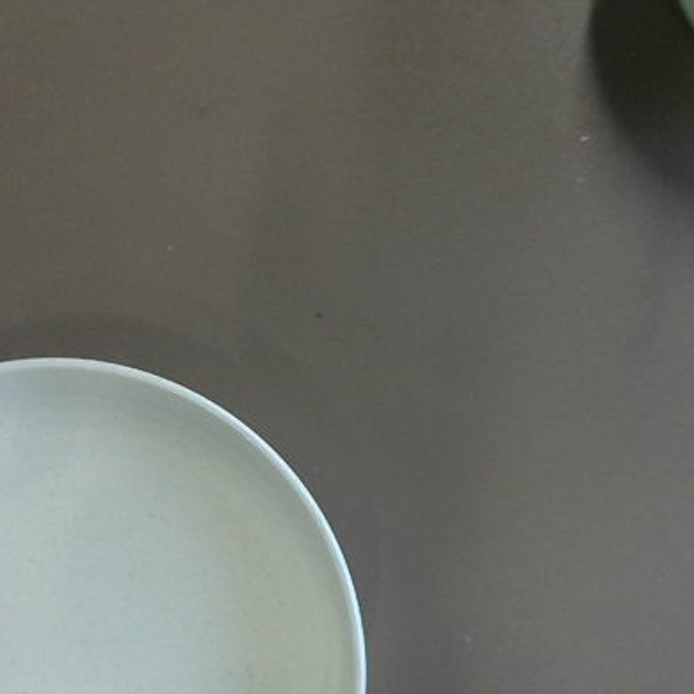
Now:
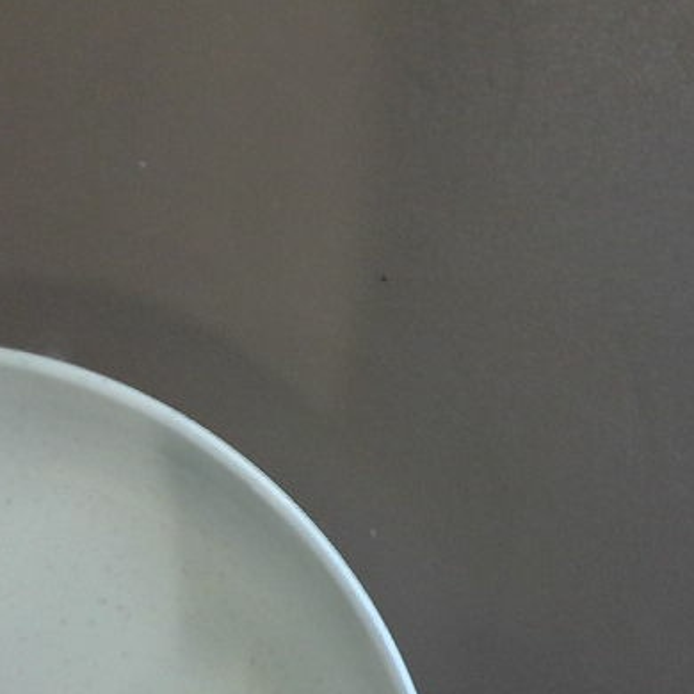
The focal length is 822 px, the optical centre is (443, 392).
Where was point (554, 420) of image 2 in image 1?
[425, 398]
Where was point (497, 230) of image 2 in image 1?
[388, 284]
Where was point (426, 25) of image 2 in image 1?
[342, 162]
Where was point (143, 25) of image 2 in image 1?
[169, 162]
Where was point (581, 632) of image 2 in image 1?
[444, 525]
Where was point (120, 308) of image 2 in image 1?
[157, 335]
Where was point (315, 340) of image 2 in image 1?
[279, 352]
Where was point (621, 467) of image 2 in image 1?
[465, 424]
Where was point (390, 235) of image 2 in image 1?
[323, 288]
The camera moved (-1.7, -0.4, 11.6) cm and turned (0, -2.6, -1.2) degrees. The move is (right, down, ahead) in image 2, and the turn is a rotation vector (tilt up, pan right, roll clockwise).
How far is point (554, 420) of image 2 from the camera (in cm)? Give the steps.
Same point in image 1: (425, 398)
Lens distortion: small
Corrected for the turn = (425, 398) rotated by (0, 2.6, 1.2) degrees = (462, 398)
Parallax in x = 462 - 554 = -92 px
Pixels from centre = 462 - 443 = 19 px
Depth = (focal length · move right - pixels from centre · move ahead) / parallax = (822 · (-1.7) - 19 · 11.6) / (-92) = (-1397.4 - 220.4) / (-92) = -1617.8 / (-92) = 17.6 cm
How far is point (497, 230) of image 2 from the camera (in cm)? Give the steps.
Same point in image 1: (388, 284)
Lens distortion: small
Corrected for the turn = (388, 284) rotated by (0, 2.6, 1.2) degrees = (428, 283)
Parallax in x = 428 - 497 = -69 px
Pixels from centre = 428 - 443 = -15 px
Depth = (focal length · move right - pixels from centre · move ahead) / parallax = (822 · (-1.7) - (-15) · 11.6) / (-69) = (-1397.4 - (-174)) / (-69) = -1223.4 / (-69) = 17.7 cm
